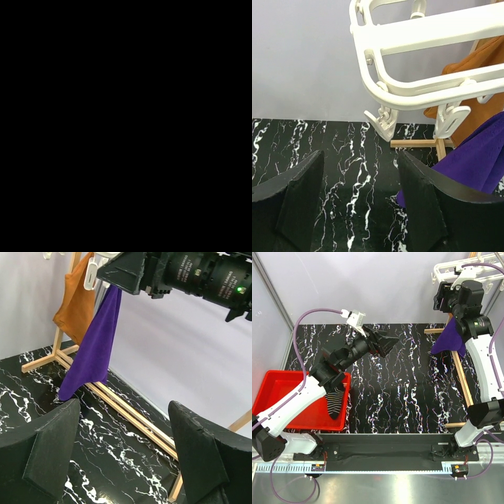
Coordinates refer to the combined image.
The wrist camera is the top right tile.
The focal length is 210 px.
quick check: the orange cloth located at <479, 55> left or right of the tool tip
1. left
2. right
2
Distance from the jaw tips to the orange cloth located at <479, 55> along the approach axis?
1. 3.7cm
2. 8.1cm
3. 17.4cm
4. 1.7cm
3
